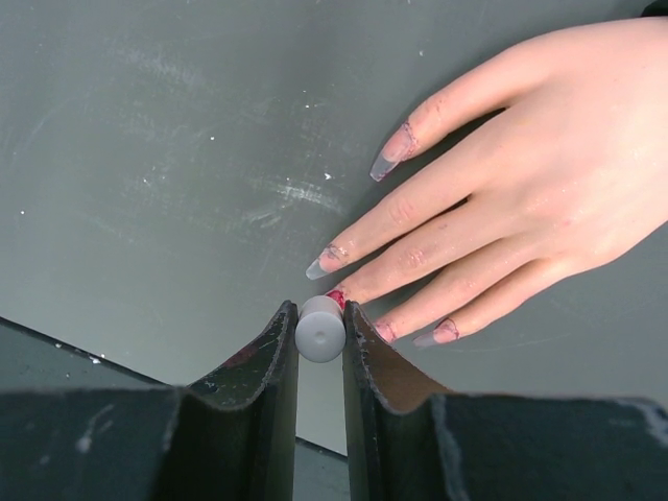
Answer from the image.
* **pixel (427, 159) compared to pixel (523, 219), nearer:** pixel (523, 219)
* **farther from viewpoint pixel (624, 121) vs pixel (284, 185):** pixel (284, 185)
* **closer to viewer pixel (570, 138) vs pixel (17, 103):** pixel (570, 138)
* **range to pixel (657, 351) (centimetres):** 19
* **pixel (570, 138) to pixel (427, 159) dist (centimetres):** 6
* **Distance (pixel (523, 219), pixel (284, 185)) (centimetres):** 10
